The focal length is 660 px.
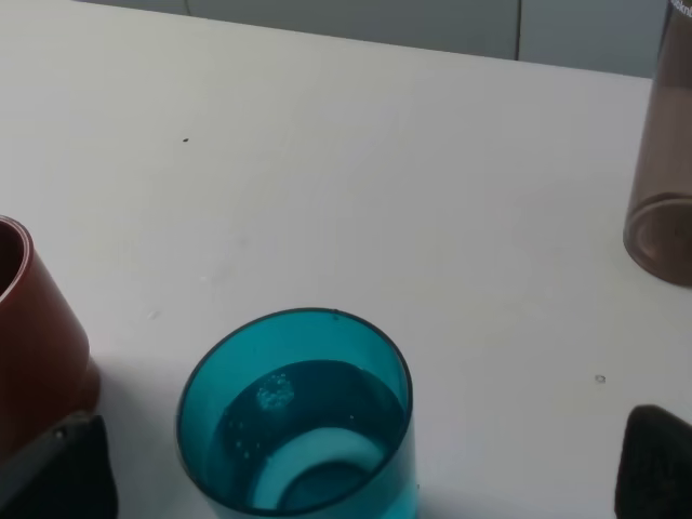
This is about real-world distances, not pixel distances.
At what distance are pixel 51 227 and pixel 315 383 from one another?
0.246 m

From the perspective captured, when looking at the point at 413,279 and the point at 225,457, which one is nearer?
the point at 225,457

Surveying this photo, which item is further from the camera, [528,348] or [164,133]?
[164,133]

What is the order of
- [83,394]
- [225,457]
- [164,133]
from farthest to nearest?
[164,133], [83,394], [225,457]

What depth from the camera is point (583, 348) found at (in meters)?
0.301

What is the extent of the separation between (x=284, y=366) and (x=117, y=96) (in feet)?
1.117

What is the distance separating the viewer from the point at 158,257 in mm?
370

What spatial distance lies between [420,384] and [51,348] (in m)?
0.156

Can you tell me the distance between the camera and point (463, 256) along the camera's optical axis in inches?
13.61

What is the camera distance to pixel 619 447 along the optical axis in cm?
26.8

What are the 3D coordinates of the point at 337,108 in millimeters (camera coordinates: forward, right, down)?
(447, -7, -103)

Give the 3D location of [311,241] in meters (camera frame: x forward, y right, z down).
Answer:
(0.365, -0.020, -0.011)

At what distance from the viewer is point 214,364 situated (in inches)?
7.89

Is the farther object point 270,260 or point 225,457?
point 270,260

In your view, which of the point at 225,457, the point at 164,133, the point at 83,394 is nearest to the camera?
the point at 225,457

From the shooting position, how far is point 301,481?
239mm

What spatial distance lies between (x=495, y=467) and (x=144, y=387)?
164 mm

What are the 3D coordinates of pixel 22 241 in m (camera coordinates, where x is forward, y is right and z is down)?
(0.258, -0.127, -0.007)

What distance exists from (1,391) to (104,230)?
158 millimetres

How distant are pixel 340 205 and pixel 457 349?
11.9cm

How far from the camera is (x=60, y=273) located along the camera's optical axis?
0.371m

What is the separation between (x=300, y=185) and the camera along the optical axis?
398 millimetres

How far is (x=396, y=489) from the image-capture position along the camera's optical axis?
0.627 feet
